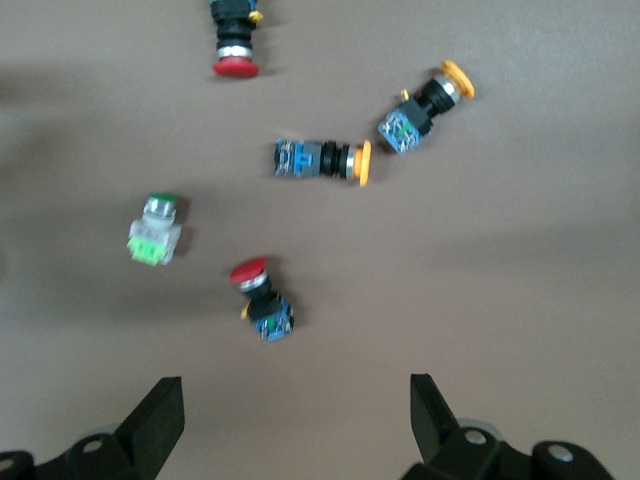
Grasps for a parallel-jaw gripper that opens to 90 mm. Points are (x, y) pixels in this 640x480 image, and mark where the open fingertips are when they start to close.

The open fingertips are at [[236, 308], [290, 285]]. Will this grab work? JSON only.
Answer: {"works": true}

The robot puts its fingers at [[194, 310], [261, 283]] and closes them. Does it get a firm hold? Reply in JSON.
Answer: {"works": false, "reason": "finger_hits_object"}

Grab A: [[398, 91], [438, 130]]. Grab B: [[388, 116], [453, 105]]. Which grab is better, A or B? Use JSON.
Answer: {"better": "A", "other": "too_narrow"}

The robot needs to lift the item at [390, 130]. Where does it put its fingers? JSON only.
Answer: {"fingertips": [[399, 85], [440, 134]]}

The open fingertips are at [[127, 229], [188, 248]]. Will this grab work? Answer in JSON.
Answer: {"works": true}

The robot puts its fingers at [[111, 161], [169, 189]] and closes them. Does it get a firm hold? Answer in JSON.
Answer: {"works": false, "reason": "finger_hits_object"}

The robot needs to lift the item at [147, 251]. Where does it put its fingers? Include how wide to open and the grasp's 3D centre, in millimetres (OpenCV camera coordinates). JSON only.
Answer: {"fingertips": [[131, 215], [190, 235]], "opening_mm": 61, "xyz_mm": [-158, -16, 377]}

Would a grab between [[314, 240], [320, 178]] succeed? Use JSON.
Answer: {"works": false, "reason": "finger_hits_object"}

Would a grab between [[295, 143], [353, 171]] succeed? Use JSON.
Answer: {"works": false, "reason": "too_narrow"}

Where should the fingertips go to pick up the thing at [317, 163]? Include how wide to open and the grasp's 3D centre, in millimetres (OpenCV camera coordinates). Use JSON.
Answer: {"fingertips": [[322, 186], [325, 129]], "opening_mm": 51, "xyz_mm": [1, -74, 346]}

